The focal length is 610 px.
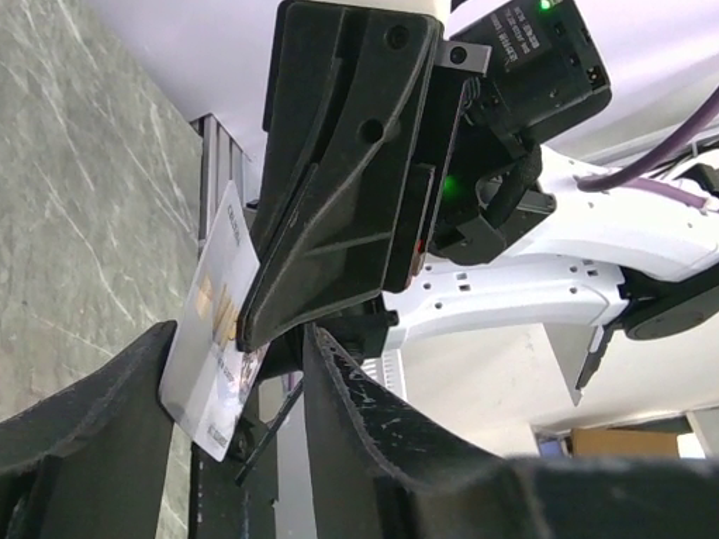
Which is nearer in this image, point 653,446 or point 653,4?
point 653,4

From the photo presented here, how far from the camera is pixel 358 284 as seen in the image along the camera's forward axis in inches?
9.06

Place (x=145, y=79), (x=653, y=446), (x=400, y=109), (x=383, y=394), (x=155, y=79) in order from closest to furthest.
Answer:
(x=383, y=394)
(x=400, y=109)
(x=145, y=79)
(x=155, y=79)
(x=653, y=446)

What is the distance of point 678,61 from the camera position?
733 mm

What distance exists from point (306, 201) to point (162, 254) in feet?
1.103

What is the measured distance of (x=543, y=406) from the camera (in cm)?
229.2

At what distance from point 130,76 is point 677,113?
2.159 ft

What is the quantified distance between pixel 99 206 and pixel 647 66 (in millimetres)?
620

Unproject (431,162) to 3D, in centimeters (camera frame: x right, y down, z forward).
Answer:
(2.6, -4.1, 23.8)

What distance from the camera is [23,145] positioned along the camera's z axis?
369 mm

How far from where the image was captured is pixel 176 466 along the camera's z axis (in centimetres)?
42.4

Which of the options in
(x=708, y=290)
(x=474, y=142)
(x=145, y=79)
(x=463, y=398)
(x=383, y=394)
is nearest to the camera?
(x=383, y=394)

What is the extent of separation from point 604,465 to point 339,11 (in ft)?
0.654

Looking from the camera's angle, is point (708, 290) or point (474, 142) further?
point (708, 290)

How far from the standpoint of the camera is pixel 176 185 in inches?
22.03

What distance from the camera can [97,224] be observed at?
420 mm

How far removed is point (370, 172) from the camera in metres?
0.222

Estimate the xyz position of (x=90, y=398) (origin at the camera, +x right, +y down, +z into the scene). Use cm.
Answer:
(-4.1, 2.0, 8.9)

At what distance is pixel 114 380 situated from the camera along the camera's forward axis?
97mm

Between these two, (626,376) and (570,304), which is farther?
(626,376)

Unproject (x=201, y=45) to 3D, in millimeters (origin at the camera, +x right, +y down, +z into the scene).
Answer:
(-161, -228, 600)

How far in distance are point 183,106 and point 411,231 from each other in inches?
19.85

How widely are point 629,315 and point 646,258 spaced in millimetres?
80
